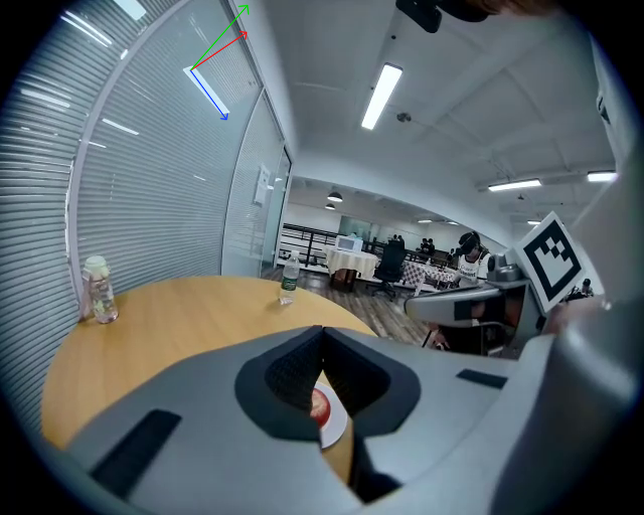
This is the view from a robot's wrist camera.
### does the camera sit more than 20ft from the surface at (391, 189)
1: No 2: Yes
1

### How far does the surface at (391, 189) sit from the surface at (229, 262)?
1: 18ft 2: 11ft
2

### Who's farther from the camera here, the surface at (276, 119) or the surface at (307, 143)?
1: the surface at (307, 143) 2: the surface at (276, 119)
1

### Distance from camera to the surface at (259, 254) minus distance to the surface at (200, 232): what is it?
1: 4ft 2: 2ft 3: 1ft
1

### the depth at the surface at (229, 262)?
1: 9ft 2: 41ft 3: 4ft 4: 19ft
3

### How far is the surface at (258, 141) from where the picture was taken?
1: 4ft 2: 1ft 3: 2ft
1

